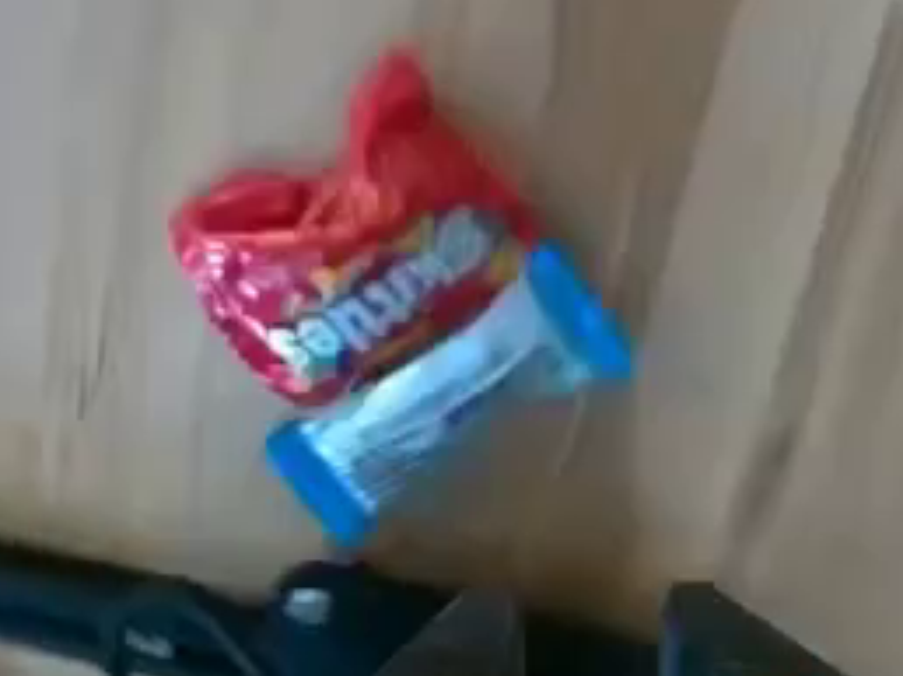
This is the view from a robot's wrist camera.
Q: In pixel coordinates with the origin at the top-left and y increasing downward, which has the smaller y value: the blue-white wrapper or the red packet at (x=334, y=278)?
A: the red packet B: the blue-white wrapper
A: A
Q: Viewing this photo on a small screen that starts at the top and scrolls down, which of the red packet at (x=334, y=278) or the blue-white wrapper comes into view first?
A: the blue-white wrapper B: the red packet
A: B
